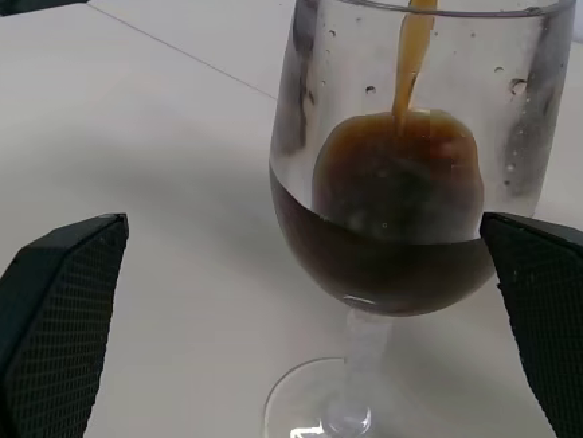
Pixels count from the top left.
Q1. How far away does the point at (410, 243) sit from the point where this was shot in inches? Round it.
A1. 5 inches

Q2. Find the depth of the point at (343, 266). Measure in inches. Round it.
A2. 6 inches

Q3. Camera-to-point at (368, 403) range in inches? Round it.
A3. 9 inches

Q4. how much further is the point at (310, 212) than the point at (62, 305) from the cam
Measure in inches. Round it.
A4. 3 inches

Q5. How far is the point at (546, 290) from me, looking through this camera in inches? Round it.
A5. 3 inches

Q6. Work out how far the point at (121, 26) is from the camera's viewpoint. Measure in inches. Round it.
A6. 25 inches

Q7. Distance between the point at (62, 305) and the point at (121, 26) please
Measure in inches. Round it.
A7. 25 inches

